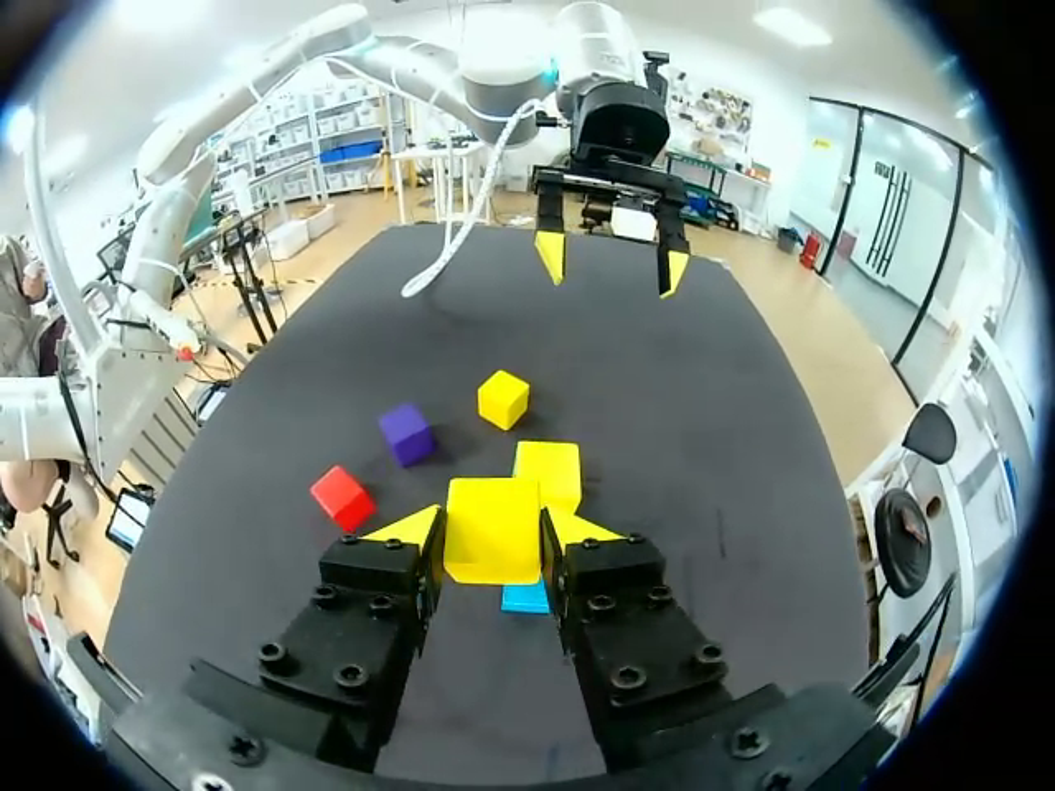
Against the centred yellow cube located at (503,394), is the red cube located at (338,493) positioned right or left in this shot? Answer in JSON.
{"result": "left"}
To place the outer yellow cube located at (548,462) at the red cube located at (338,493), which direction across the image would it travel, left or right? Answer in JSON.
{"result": "left"}
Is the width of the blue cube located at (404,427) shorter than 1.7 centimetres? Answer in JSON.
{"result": false}
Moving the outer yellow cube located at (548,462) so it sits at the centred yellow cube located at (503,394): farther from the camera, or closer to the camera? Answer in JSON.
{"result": "farther"}
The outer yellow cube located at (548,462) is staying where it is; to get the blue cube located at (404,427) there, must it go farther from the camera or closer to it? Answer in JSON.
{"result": "closer"}
